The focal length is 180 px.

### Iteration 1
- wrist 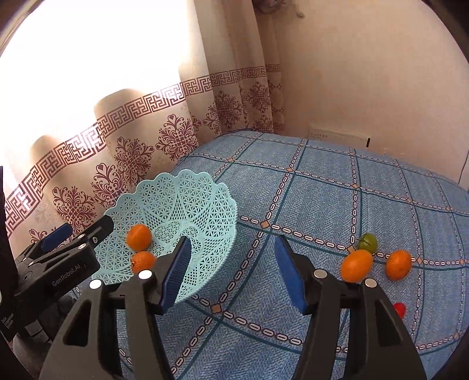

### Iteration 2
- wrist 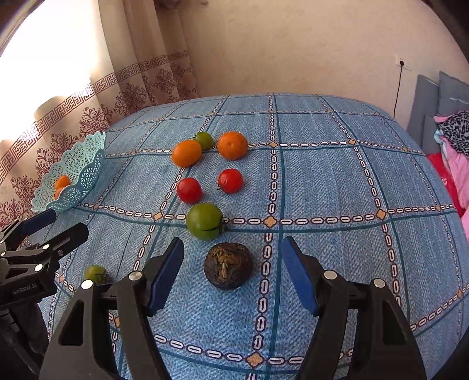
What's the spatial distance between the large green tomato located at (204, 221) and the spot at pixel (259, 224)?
around 5.4 cm
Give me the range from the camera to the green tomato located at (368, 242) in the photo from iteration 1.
around 16.9 cm
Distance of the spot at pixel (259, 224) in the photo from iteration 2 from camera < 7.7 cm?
no
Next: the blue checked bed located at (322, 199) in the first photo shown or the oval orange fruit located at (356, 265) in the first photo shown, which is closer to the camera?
the oval orange fruit
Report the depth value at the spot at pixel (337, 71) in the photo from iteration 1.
around 71.7 cm
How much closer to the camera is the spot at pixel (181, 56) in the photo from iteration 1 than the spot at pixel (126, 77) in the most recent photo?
14.8 cm
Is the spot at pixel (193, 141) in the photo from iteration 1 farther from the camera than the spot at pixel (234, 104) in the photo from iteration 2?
yes
